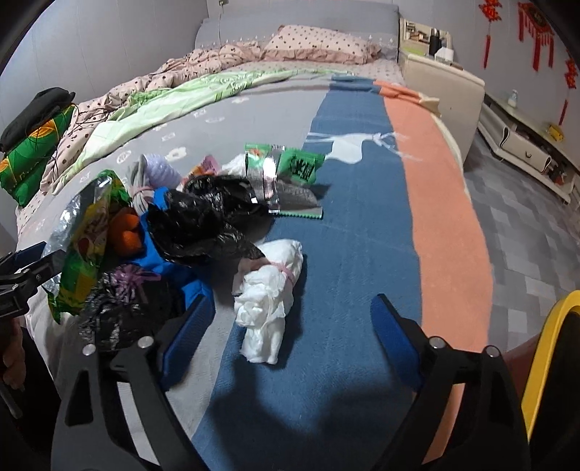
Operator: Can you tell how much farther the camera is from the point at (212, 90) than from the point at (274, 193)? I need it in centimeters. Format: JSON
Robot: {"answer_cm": 38.7}
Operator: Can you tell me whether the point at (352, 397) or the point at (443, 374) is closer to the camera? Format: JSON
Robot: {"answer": "point at (443, 374)"}
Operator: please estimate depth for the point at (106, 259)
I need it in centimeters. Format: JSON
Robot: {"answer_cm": 17.4}
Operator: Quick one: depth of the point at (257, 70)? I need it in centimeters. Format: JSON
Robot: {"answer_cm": 99.7}
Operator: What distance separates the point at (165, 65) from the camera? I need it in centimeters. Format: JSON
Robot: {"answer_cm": 119.1}
